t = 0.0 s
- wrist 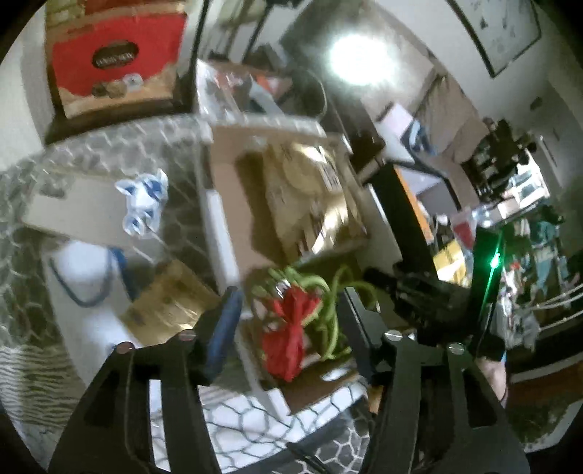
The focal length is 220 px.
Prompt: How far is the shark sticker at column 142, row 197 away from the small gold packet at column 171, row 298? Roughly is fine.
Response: approx. 10 cm

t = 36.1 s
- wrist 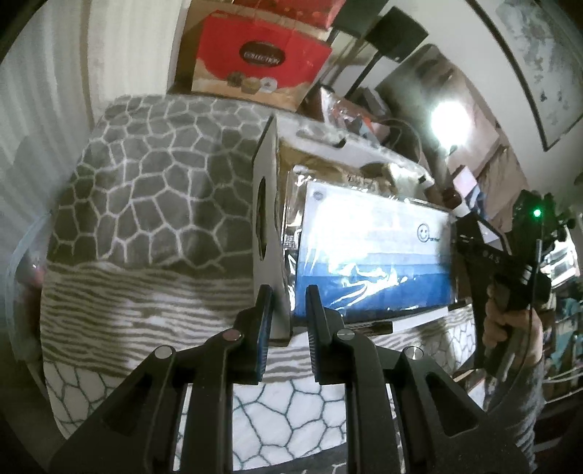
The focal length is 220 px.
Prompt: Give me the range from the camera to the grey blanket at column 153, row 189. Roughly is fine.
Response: approx. 18 cm

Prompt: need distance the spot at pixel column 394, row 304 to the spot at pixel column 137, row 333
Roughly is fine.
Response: approx. 20 cm

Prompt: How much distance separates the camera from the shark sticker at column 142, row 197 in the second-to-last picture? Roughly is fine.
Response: approx. 18 cm

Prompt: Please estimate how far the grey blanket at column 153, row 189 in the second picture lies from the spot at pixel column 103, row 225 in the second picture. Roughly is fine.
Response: approx. 6 cm

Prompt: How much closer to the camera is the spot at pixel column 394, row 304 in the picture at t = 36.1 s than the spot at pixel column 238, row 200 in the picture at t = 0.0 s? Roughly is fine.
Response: 7 cm

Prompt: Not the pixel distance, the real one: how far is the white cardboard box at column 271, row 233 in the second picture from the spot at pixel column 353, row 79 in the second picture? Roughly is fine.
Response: approx. 112 cm

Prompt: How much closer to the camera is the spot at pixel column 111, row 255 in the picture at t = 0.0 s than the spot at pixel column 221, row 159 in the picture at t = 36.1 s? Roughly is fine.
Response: 6 cm

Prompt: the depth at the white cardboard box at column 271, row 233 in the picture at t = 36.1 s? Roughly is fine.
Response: approx. 14 cm

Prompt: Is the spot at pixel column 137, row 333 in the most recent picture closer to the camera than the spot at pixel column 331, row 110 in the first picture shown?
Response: yes

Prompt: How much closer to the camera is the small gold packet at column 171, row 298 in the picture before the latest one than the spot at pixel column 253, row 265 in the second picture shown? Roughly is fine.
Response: 3 cm

